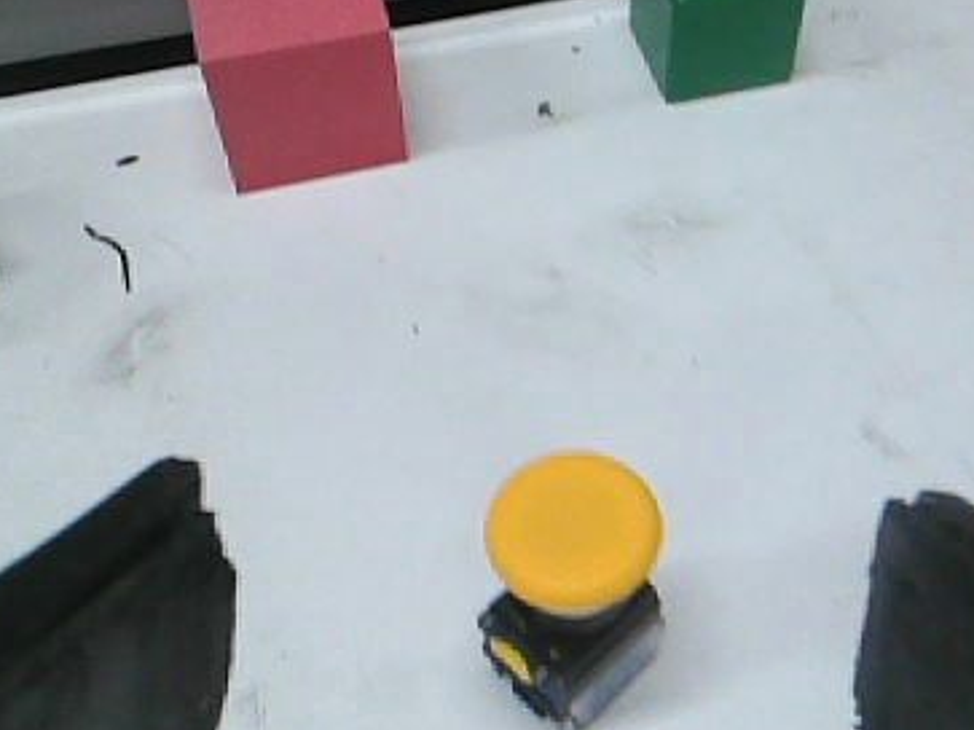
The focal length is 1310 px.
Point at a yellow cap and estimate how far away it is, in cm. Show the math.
Location: (575, 522)
Edges: (495, 564), (655, 500)
Span in pixels = √((655 − 495)² + (564 − 500)²) = 172 px
True span ≈ 3.7 cm
Depth = focal length × true span / span in pixels = 1310 × 3.7 / 172 = 28.2 cm
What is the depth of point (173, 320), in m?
0.41
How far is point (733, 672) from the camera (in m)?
0.34
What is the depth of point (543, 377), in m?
0.40
